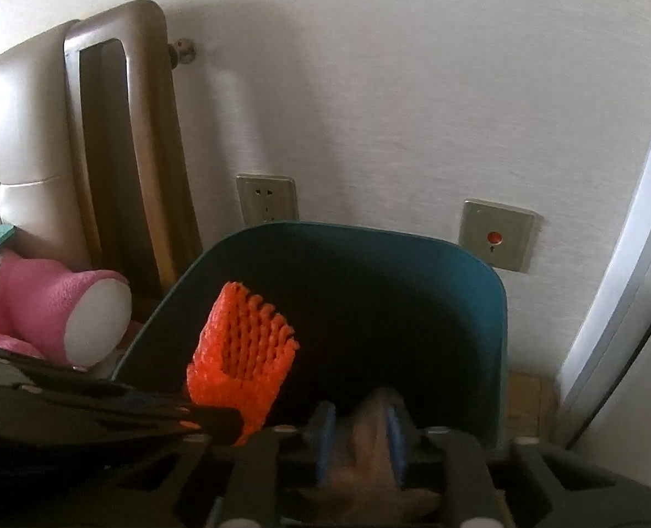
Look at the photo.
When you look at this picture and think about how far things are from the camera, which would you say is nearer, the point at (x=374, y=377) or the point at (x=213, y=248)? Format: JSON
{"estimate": "point at (x=213, y=248)"}
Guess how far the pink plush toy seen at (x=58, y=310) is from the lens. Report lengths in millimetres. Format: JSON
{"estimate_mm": 430}
